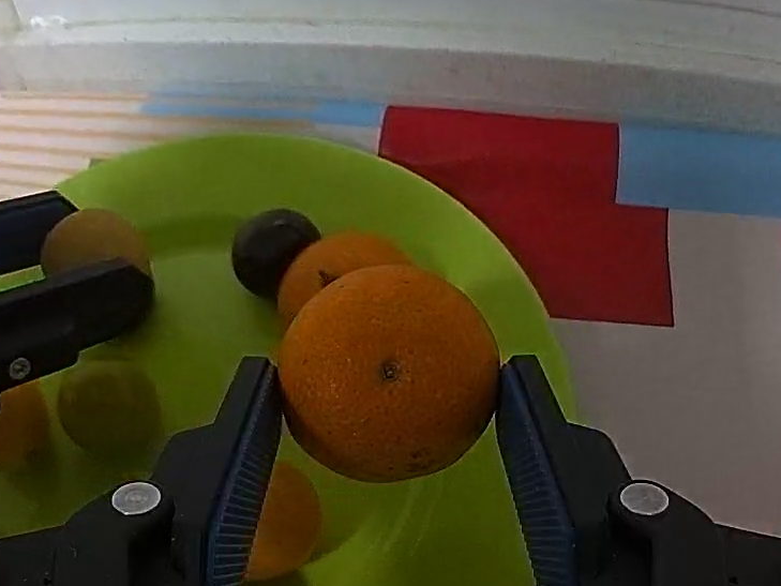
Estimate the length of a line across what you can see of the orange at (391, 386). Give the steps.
Real size ≈ 3.7 cm
Endpoints: (367, 268), (411, 477)
Size in pixels = √((411 − 367)² + (477 − 268)²) = 214 px
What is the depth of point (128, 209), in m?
0.223
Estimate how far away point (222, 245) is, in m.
0.218
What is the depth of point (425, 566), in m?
0.139
